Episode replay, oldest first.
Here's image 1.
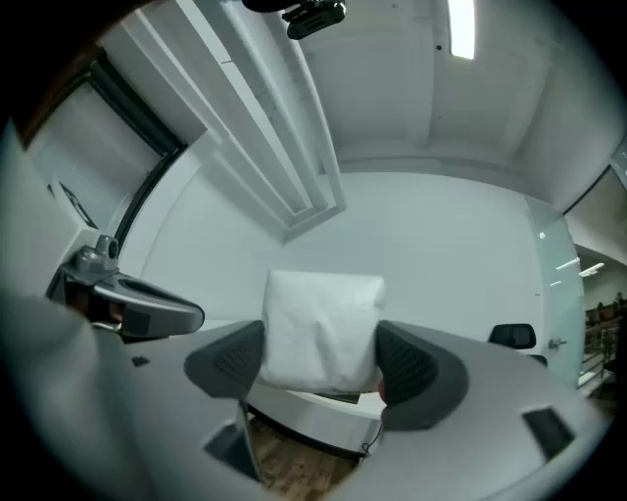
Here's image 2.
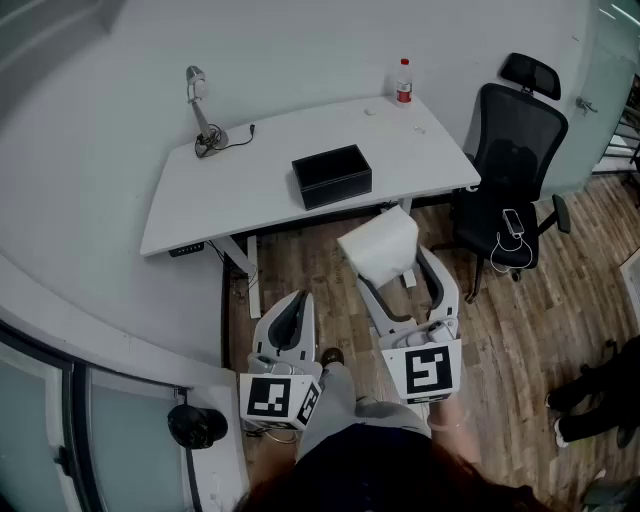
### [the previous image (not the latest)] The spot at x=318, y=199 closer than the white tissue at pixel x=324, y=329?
No.

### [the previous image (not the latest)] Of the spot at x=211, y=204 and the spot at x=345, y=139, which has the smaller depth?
The spot at x=211, y=204.

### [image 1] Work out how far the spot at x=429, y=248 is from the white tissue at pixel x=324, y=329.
Around 118.8 cm.

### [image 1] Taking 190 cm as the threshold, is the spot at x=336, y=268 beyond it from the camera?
No.

